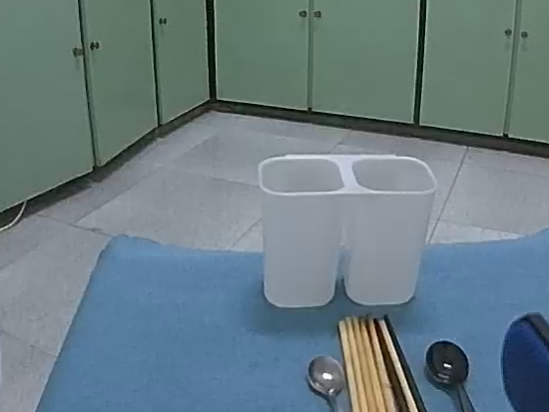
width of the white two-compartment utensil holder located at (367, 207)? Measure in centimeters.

14.4 cm

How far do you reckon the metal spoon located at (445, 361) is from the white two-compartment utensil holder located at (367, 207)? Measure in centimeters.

14.4 cm

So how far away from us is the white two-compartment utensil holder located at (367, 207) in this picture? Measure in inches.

20.0 in

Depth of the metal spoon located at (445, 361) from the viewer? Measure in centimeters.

45.5 cm

